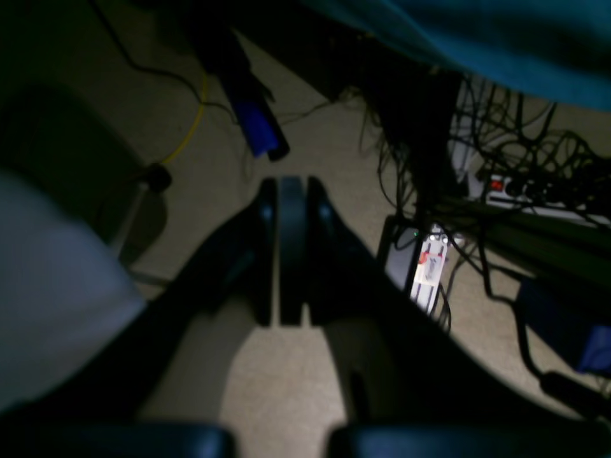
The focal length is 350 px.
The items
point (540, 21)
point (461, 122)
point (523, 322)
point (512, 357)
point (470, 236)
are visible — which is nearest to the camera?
point (540, 21)

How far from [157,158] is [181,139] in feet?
0.314

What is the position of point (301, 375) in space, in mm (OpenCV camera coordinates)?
(-14, 441, 1033)

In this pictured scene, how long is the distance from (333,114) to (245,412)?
0.934 metres

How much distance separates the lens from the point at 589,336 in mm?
244

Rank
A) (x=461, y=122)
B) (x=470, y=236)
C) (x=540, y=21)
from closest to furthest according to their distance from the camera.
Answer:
(x=540, y=21) → (x=470, y=236) → (x=461, y=122)

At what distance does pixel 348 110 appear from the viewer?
905 millimetres

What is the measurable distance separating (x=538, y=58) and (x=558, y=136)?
809 millimetres

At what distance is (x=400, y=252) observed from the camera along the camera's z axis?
0.893 metres

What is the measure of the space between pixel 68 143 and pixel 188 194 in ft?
1.431

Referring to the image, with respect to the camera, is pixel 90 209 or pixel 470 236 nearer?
pixel 470 236

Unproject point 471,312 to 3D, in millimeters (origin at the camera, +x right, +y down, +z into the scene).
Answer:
(434, 218, 920)

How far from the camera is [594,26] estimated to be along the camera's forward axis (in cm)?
15.7

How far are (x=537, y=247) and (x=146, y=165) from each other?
1008 millimetres

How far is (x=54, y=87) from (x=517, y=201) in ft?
4.400

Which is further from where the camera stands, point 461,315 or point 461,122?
point 461,315

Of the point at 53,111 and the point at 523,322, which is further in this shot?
the point at 53,111

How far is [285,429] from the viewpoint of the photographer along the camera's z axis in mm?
1063

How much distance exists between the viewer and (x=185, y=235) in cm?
103.5

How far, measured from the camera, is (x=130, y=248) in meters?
1.065

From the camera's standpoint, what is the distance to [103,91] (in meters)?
1.024

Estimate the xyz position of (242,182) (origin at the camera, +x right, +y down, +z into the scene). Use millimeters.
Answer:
(-181, -132, 987)

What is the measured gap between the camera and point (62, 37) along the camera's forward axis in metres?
1.024
